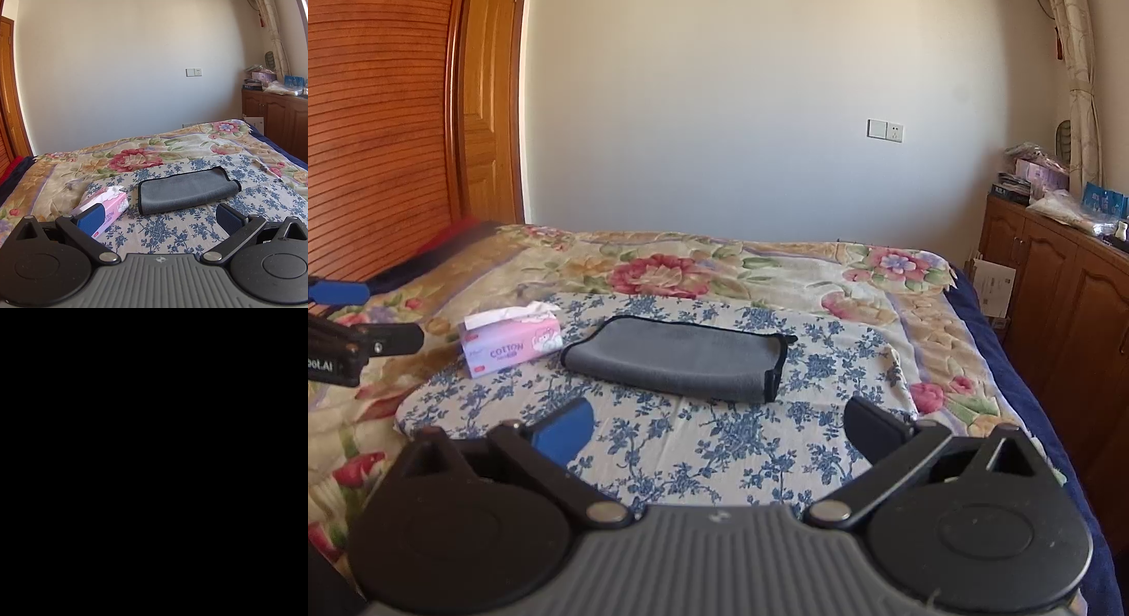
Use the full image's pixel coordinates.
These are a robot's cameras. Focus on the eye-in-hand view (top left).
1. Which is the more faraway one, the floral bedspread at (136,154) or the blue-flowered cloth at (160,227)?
floral bedspread
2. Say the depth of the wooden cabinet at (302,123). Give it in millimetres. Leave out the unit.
1017
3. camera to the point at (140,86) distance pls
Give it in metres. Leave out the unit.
1.703
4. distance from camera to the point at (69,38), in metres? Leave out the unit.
1.383
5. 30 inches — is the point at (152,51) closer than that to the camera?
no
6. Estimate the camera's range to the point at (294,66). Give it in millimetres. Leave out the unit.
1200
